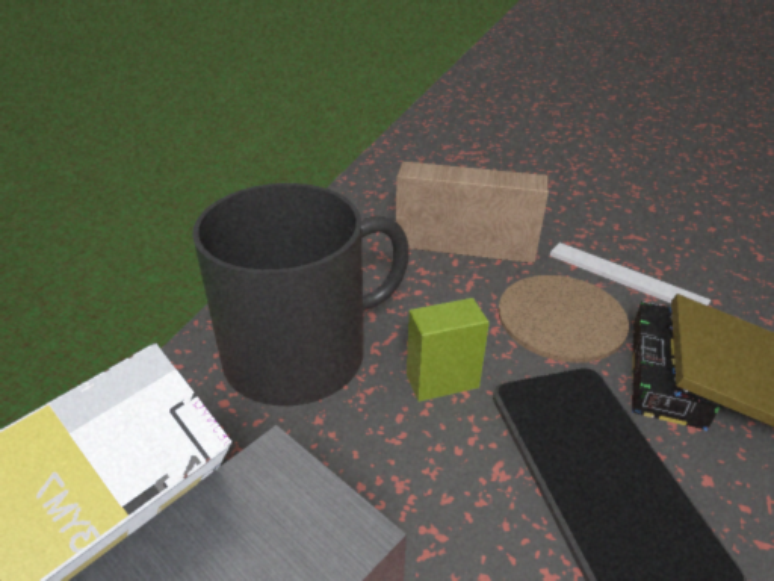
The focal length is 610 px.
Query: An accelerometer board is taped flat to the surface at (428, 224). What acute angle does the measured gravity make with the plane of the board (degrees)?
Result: 0°
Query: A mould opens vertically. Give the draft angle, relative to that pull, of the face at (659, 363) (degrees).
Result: 90°
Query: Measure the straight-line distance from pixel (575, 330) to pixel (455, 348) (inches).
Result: 4.3 in
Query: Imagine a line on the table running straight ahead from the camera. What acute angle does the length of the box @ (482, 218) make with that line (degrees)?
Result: 80°
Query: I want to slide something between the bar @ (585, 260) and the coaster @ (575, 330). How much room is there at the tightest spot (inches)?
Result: 0.8 in
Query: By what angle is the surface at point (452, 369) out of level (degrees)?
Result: 90°
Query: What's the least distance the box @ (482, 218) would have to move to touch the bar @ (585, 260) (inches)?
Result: 0.5 in
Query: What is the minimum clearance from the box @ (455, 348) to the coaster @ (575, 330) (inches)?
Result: 1.6 in
